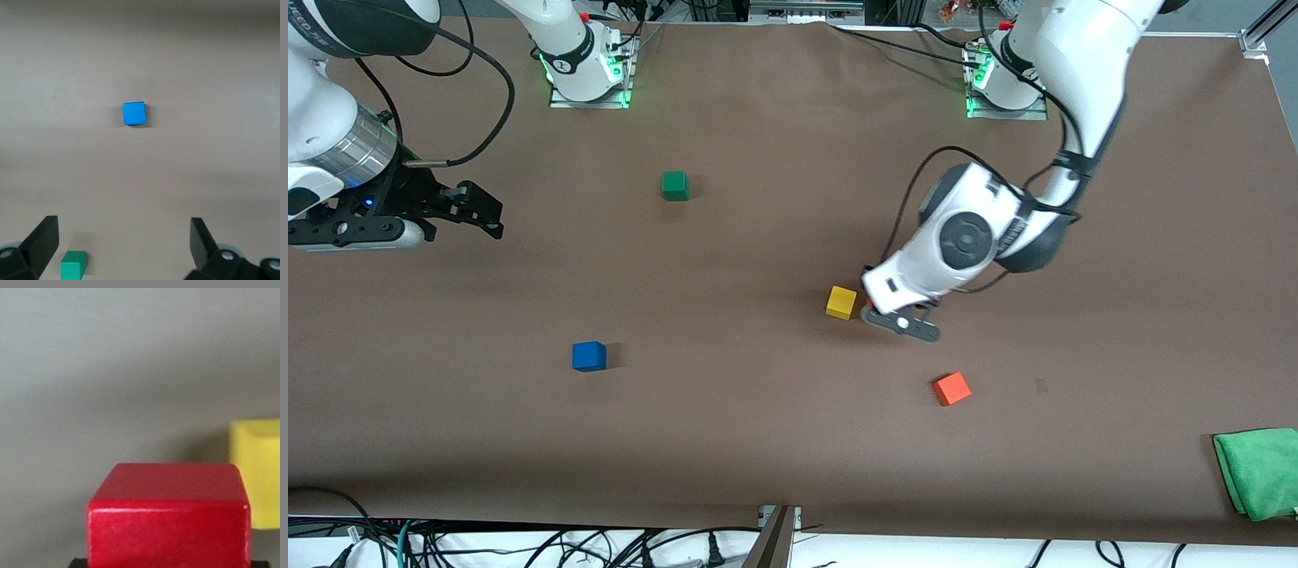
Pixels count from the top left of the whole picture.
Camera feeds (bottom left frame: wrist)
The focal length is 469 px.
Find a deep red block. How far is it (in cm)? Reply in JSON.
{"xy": [168, 554], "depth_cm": 14.6}
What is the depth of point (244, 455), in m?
0.25
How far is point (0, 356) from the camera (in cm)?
25.9
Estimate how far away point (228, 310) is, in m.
0.27
